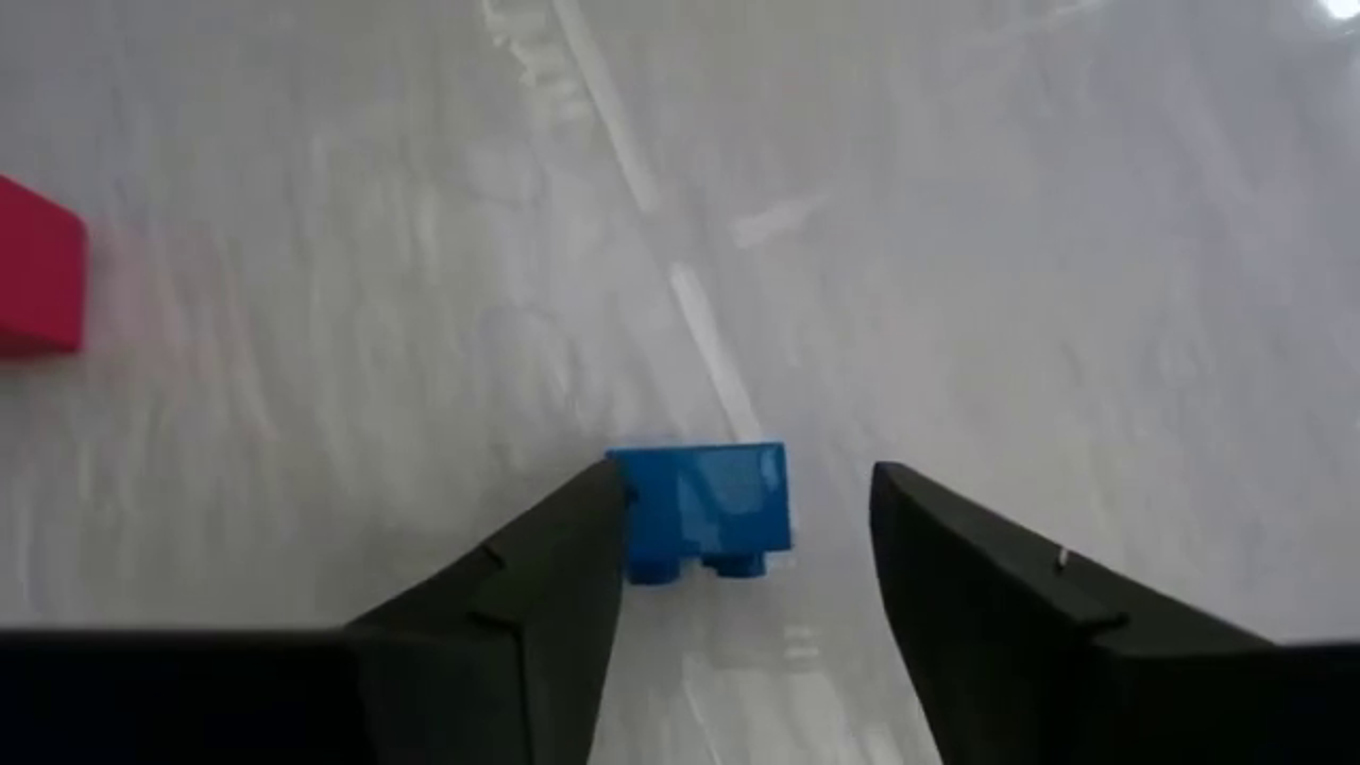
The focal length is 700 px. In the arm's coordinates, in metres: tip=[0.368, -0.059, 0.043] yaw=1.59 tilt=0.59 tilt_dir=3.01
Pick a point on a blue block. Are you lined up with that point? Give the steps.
Blue block: pixel (702, 511)
Going straight down, the gripper lands at: (731, 504)
Gap right in the image ~ -0.005 m
Gap up in the image ~ -0.001 m
Image right, in the arm's axes = (cos(yaw), sin(yaw)) = (cos(1.59), sin(1.59)) = (-0.019, 1.000)
Image up, in the arm's axes = (-sin(yaw), cos(yaw)) = (-1.000, -0.019)
Move = gap right * image right + gap up * image up = -0.005 * (-0.019, 1.000) + (-0.001) * (-1.000, -0.019) = (0.001, -0.005) m
Goal = tip + move = (0.368, -0.059) + (0.001, -0.005) = (0.369, -0.064) m
Distance to move = sqrt(0.001**2 + (-0.005)**2) = 0.005 m
Lined up (within 0.02 m)? 0.005 < 0.02, so yes
